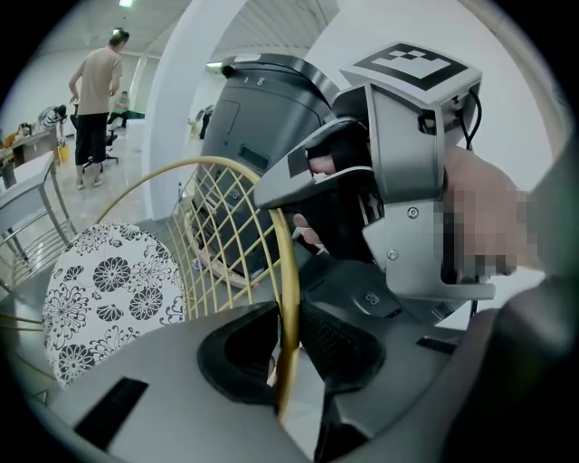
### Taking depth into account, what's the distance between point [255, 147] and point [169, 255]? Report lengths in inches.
15.6 in

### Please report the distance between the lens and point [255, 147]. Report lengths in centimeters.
39.6 cm

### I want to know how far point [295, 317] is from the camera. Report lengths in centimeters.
7.8 cm

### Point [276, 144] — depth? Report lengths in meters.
0.372 m

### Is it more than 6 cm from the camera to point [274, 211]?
Yes

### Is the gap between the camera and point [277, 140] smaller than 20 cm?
No

